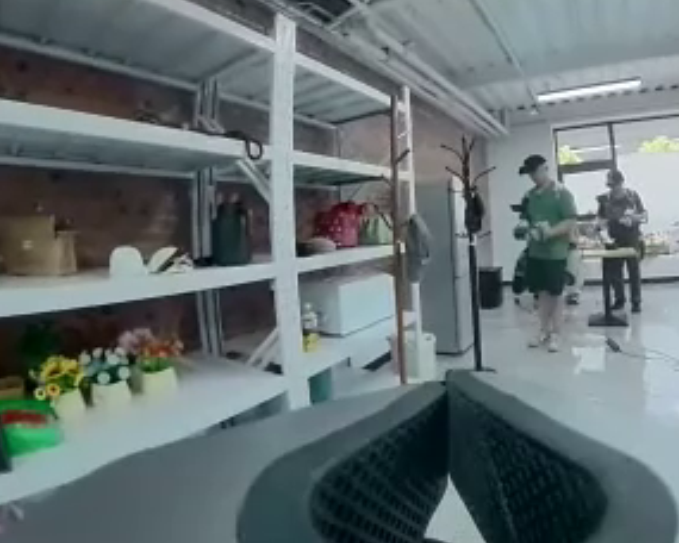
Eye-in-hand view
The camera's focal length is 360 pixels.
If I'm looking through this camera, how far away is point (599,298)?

390.9 centimeters

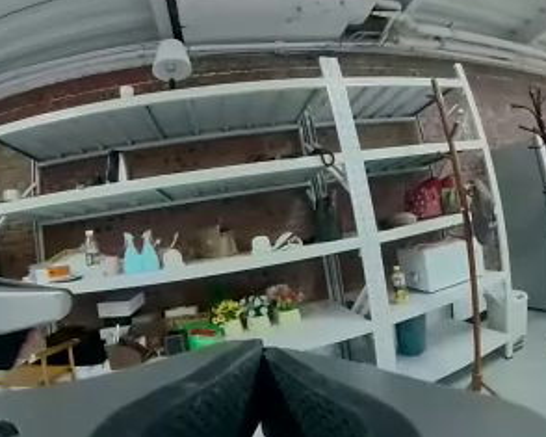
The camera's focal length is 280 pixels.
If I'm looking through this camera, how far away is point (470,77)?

243.3 centimeters

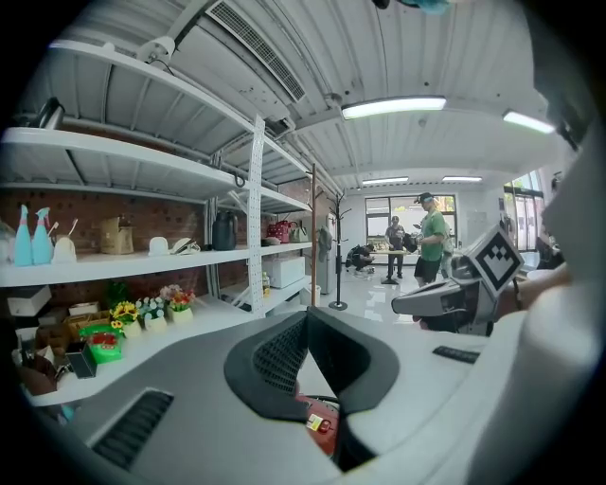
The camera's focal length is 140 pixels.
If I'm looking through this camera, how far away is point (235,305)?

98.1 centimeters

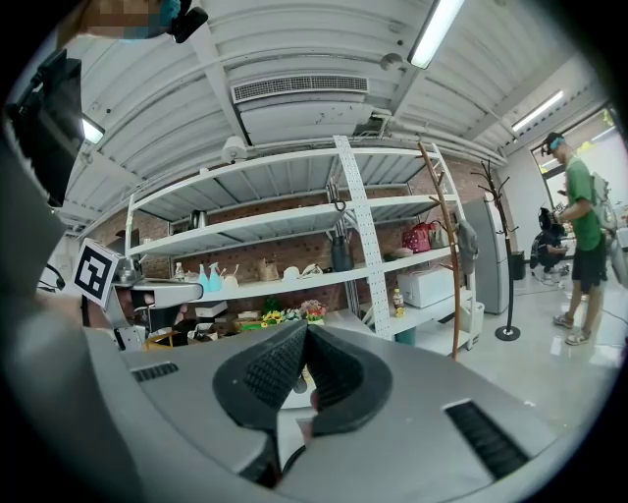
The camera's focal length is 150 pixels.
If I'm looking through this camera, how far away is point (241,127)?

127.3 centimeters

